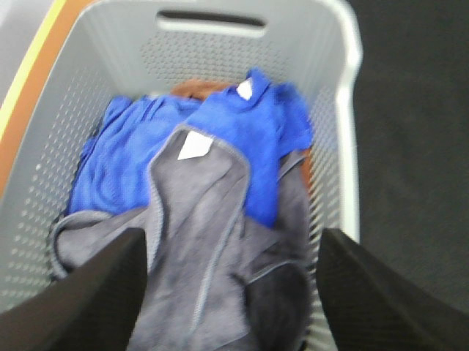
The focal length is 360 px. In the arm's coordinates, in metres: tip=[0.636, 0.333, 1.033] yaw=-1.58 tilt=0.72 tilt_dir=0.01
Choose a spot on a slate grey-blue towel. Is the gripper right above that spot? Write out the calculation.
Slate grey-blue towel: at (208, 257)
Going straight down, the gripper lands at: (229, 279)
Gap right in the image ~ -0.019 m
Gap up in the image ~ 0.018 m
Image right, in the arm's axes = (cos(yaw), sin(yaw)) = (cos(-1.58), sin(-1.58)) = (-0.009, -1.000)
Image up, in the arm's axes = (-sin(yaw), cos(yaw)) = (1.000, -0.009)
Move = gap right * image right + gap up * image up = -0.019 * (-0.009, -1.000) + 0.018 * (1.000, -0.009) = (0.018, 0.019) m
Target = tip + move = (0.636, 0.333) + (0.018, 0.019) = (0.654, 0.352) m
Distance to move = sqrt(0.018**2 + 0.019**2) = 0.026 m
Lined up (within 0.02 m)? 0.026 >= 0.02, so no
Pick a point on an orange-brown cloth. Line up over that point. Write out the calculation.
Orange-brown cloth: at (198, 88)
Going straight down, the gripper lands at: (229, 279)
Gap right in the image ~ -0.041 m
Gap up in the image ~ 0.232 m
Image right, in the arm's axes = (cos(yaw), sin(yaw)) = (cos(-1.58), sin(-1.58)) = (-0.009, -1.000)
Image up, in the arm's axes = (-sin(yaw), cos(yaw)) = (1.000, -0.009)
Move = gap right * image right + gap up * image up = -0.041 * (-0.009, -1.000) + 0.232 * (1.000, -0.009) = (0.232, 0.039) m
Target = tip + move = (0.636, 0.333) + (0.232, 0.039) = (0.868, 0.372) m
Distance to move = sqrt(0.232**2 + 0.039**2) = 0.235 m
Lined up to begin with (within 0.02 m)? 0.235 >= 0.02, so no
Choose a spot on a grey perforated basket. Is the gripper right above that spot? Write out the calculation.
Grey perforated basket: at (330, 88)
Going straight down, the gripper lands at: (229, 279)
Gap right in the image ~ 0.091 m
Gap up in the image ~ 0.170 m
Image right, in the arm's axes = (cos(yaw), sin(yaw)) = (cos(-1.58), sin(-1.58)) = (-0.009, -1.000)
Image up, in the arm's axes = (-sin(yaw), cos(yaw)) = (1.000, -0.009)
Move = gap right * image right + gap up * image up = 0.091 * (-0.009, -1.000) + 0.170 * (1.000, -0.009) = (0.169, -0.093) m
Target = tip + move = (0.636, 0.333) + (0.169, -0.093) = (0.805, 0.240) m
Distance to move = sqrt(0.169**2 + (-0.093)**2) = 0.193 m
Lined up (within 0.02 m)? 0.193 >= 0.02, so no
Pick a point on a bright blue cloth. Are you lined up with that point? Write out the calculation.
Bright blue cloth: at (242, 128)
Going straight down, the gripper lands at: (229, 279)
Gap right in the image ~ 0.012 m
Gap up in the image ~ 0.157 m
Image right, in the arm's axes = (cos(yaw), sin(yaw)) = (cos(-1.58), sin(-1.58)) = (-0.009, -1.000)
Image up, in the arm's axes = (-sin(yaw), cos(yaw)) = (1.000, -0.009)
Move = gap right * image right + gap up * image up = 0.012 * (-0.009, -1.000) + 0.157 * (1.000, -0.009) = (0.157, -0.013) m
Target = tip + move = (0.636, 0.333) + (0.157, -0.013) = (0.793, 0.320) m
Distance to move = sqrt(0.157**2 + (-0.013)**2) = 0.158 m
Lined up (within 0.02 m)? 0.158 >= 0.02, so no
